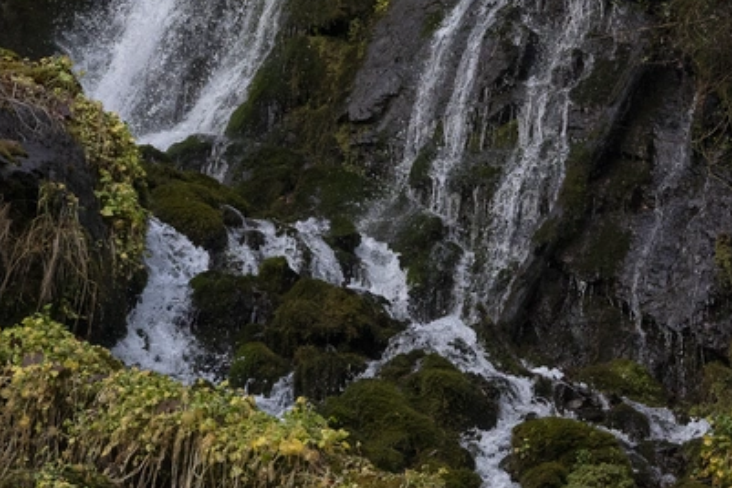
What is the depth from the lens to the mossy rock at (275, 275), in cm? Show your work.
Edge pixels: (258, 288), (289, 264)
True span across the line of sight ~ 26.3 cm
Apparent span = sqrt((289 - 258)**2 + (288 - 264)**2) = 39 px
Focal length ~ 1260 px
Depth = focal length * true span / apparent span = 1260 * 26.3 / 39 = 849.7 cm
